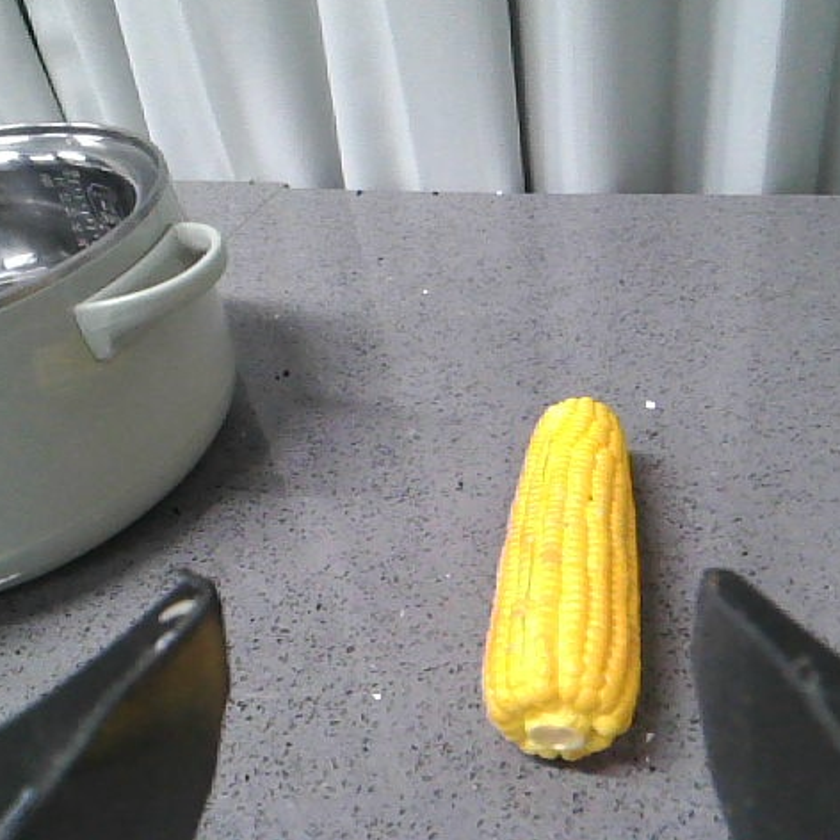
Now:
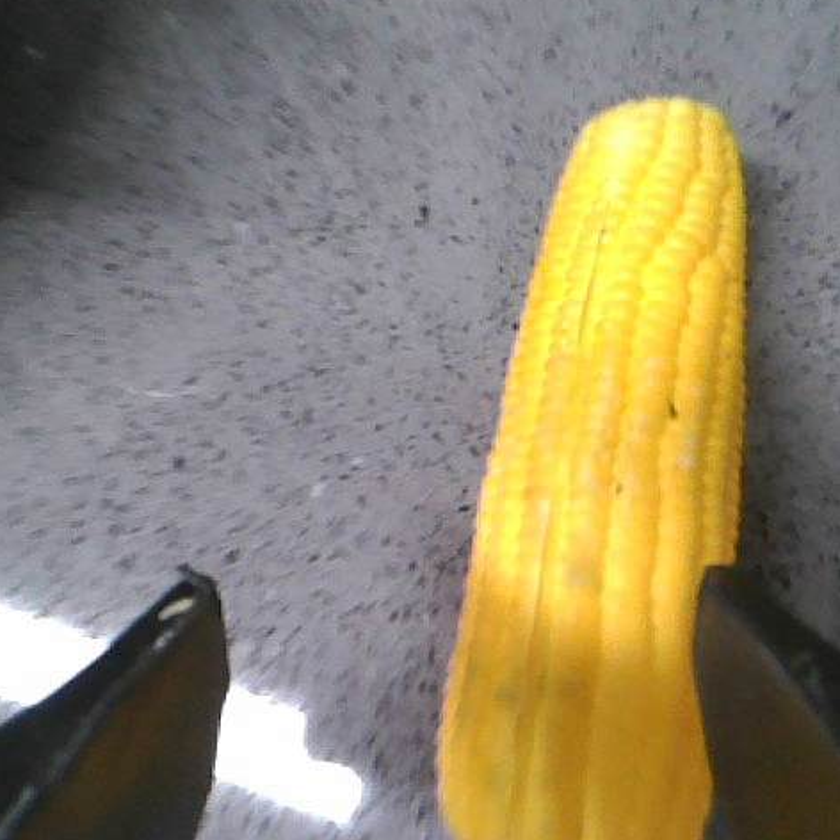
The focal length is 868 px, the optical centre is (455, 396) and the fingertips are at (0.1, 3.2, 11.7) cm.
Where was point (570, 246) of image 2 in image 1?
[535, 453]
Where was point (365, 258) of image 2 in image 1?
[428, 506]
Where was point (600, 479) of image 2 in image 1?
[558, 522]
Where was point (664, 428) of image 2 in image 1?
[588, 504]
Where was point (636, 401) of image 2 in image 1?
[573, 493]
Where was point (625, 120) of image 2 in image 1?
[558, 406]
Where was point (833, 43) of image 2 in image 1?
[674, 405]
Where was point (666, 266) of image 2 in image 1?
[583, 447]
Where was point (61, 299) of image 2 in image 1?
[252, 536]
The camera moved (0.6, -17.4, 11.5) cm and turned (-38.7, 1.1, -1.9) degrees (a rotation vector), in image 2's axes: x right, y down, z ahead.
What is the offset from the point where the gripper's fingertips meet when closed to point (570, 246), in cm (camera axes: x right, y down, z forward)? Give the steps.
In image 1: (535, 453)
Lens distortion: small
Without the rotation = (535, 453) rotated by (38.7, -1.1, 1.9) degrees = (542, -207)
Parallax in y = -207 - 246 = -453 px
Pixels from centre = -207 - 396 = -603 px
Depth = (focal length * move down - pixels from centre * move ahead) / parallax = (868 * (-17.4) - (-603) * 11.5) / (-453) = (-15103.2 - (-6934.5)) / (-453) = -8168.7 / (-453) = 18.0 cm
Right of the camera = (x - centre x) * depth / focal length = (570 - 455) * 18.0 / 868 = 2.4 cm
Down from the camera = (y - centre y) * depth / focal length = (246 - 396) * 18.0 / 868 = -3.1 cm
From the fingertips = (right, down, depth) - fingertips = (2.4, -3.1, 18.0) - (0.1, 3.2, 11.7) = (2.3, -6.3, 6.3) cm
If I closed now, would that point be between the fingertips? no
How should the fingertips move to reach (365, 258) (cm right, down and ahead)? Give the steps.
In image 1: (428, 506)
Lens distortion: small
Without the rotation = (428, 506) rotated by (38.7, -1.1, 1.9) degrees = (412, -137)
Parallax in y = -137 - 258 = -395 px
Pixels from centre = -137 - 396 = -533 px
Depth = (focal length * move down - pixels from centre * move ahead) / parallax = (868 * (-17.4) - (-533) * 11.5) / (-395) = (-15103.2 - (-6129.5)) / (-395) = -8973.7 / (-395) = 22.7 cm
Right of the camera = (x - centre x) * depth / focal length = (365 - 455) * 22.7 / 868 = -2.4 cm
Down from the camera = (y - centre y) * depth / focal length = (258 - 396) * 22.7 / 868 = -3.6 cm
From the fingertips = (right, down, depth) - fingertips = (-2.4, -3.6, 22.7) - (0.1, 3.2, 11.7) = (-2.5, -6.8, 11.0) cm
If I closed now, would that point be between the fingertips? no
